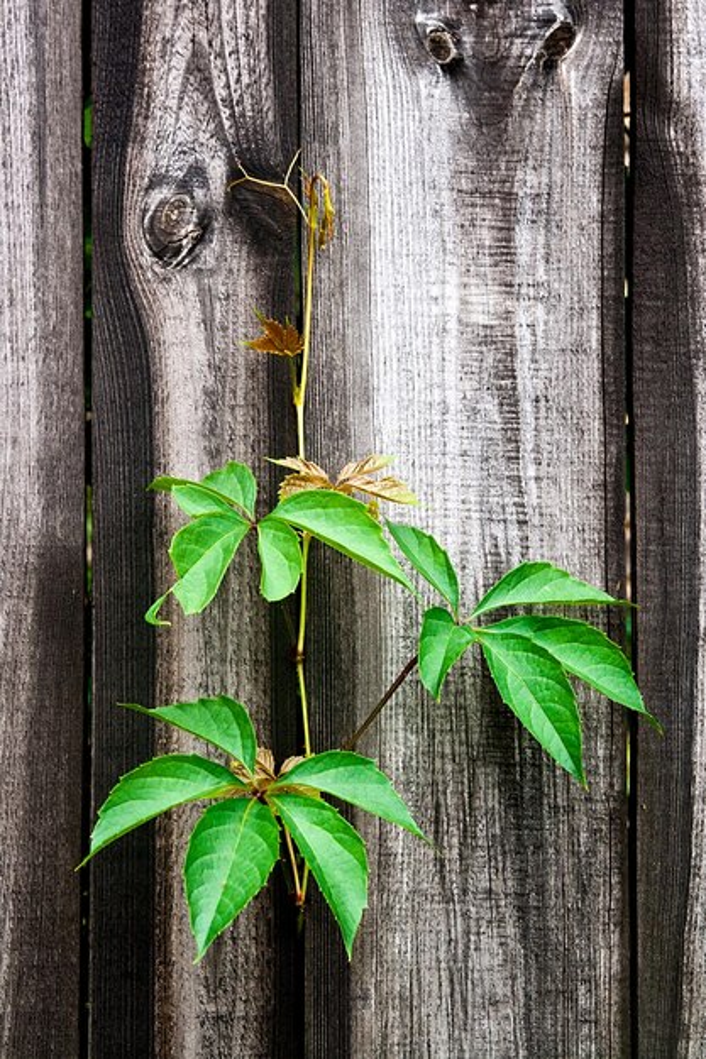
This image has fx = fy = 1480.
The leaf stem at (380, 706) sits 649 mm from the camera.
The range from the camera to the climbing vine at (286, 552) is 578 mm.
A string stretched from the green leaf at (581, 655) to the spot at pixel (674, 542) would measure 91 mm.
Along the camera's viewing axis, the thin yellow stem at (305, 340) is 659 mm out.
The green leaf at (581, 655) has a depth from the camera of 627 mm.
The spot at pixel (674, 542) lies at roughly 684 mm from the camera.
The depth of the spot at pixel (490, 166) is 687 mm.
